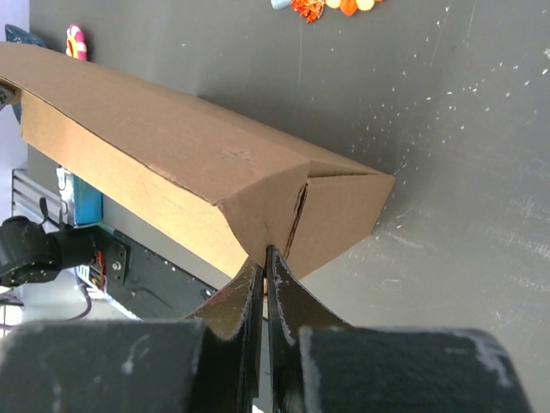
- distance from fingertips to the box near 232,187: 40 mm
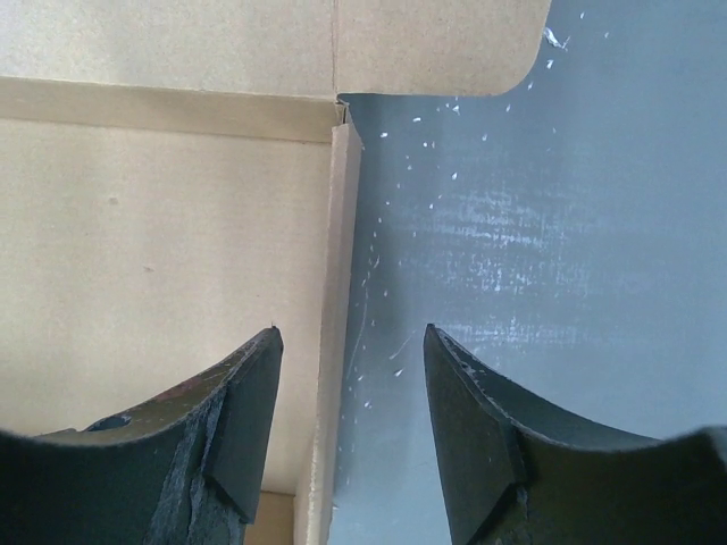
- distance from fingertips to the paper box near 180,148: 123 mm
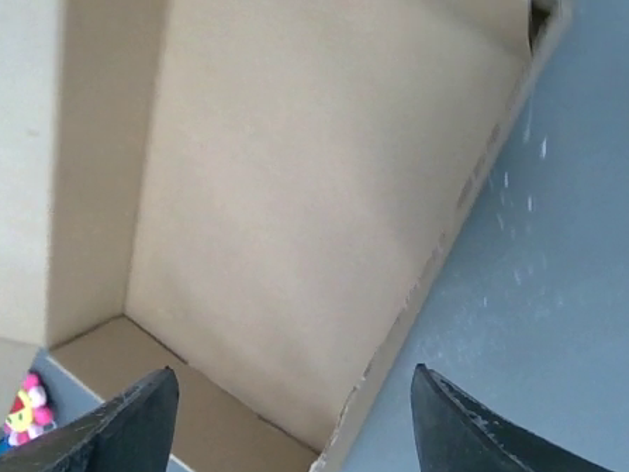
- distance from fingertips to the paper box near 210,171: 187 mm
